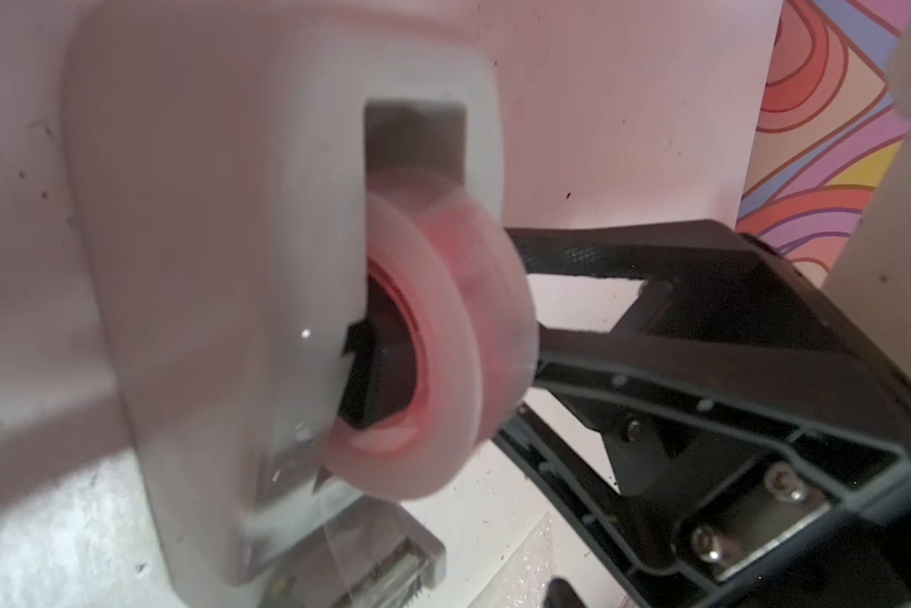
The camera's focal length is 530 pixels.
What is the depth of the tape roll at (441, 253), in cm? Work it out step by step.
Actual size ≈ 4.5 cm
Edges: (416, 497), (464, 192)
Apparent size = √((464 − 416)² + (497 − 192)²) = 309 px
Distance from the camera = focal length × actual size ÷ apparent size = 530 × 4.5 ÷ 309 = 7.7 cm
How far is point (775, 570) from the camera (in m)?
0.109
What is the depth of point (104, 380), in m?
0.096
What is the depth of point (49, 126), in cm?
8.0
